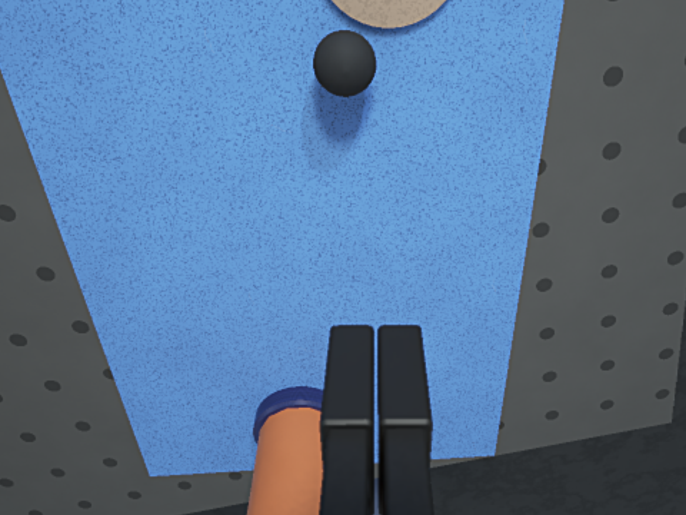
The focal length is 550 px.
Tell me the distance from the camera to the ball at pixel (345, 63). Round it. ~13 inches.
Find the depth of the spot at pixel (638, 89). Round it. ~15 inches.
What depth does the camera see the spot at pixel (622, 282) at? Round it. ~18 inches.
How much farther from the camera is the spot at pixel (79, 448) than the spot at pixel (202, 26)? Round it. ~8 inches.
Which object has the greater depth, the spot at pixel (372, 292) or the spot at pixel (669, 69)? The spot at pixel (372, 292).
